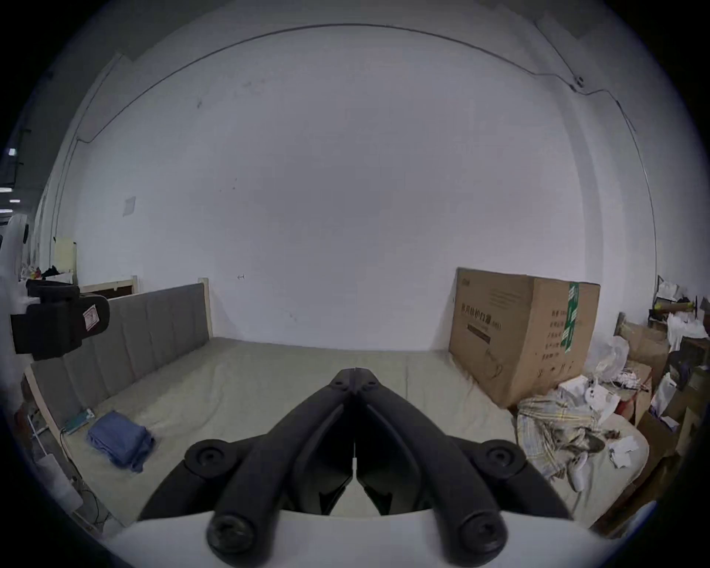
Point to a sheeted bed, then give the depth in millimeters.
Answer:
[269, 388], 713 millimeters

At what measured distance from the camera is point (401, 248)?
42.94 inches

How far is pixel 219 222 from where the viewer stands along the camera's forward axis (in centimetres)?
109.3

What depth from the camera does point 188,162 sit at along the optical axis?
103.8 centimetres

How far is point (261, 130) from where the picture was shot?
1.017m

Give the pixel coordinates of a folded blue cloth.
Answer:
[118, 438]

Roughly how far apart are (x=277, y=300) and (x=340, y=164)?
84.2 centimetres

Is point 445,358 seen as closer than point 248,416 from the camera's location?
No

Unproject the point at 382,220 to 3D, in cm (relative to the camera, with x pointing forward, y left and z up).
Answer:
(107.4, -14.4, 33.6)

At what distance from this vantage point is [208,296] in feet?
3.696

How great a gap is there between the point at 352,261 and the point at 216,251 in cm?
84.7

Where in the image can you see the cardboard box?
[518, 331]

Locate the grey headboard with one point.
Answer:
(152, 331)

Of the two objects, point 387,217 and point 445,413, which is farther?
point 387,217

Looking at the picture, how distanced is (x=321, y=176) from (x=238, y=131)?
2.403ft

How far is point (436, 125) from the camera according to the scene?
0.975 m

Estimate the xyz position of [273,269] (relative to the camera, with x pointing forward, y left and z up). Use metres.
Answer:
(1.121, 0.457, 0.082)

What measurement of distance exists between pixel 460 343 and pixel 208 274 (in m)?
1.553

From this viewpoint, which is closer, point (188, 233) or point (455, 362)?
point (455, 362)

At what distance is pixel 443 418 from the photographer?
570 millimetres

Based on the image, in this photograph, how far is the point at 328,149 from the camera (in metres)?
1.029
